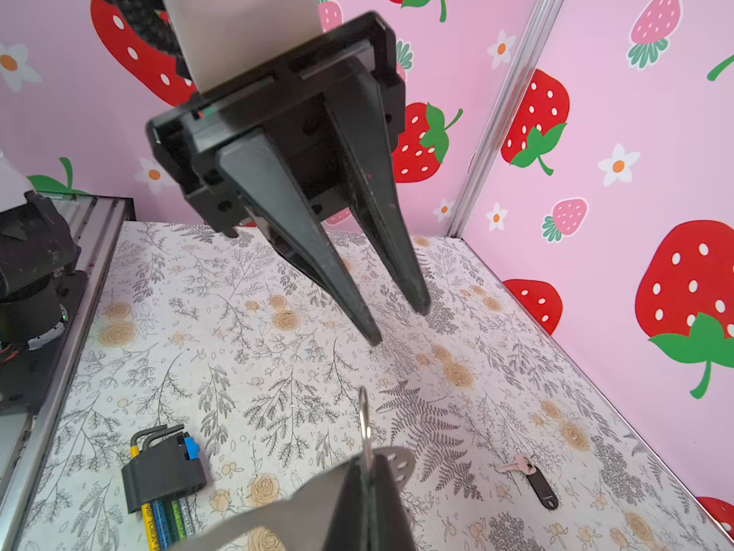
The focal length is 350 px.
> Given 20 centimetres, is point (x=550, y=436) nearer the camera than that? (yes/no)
no
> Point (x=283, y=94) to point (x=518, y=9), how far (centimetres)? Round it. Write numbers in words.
seventy-seven centimetres
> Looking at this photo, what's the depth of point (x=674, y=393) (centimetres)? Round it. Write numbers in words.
fifty centimetres
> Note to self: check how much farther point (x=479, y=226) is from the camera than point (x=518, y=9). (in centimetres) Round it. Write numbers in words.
eighteen centimetres
